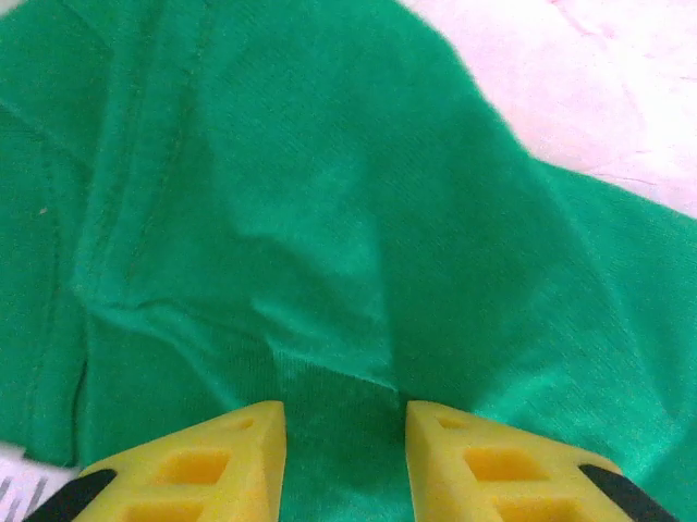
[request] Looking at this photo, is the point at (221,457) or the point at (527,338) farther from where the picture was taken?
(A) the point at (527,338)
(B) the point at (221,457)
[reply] A
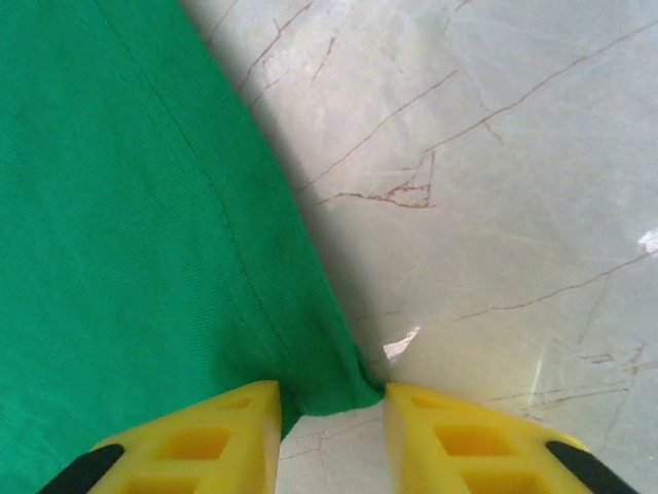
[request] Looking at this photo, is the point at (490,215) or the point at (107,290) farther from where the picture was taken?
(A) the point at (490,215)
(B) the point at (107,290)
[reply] B
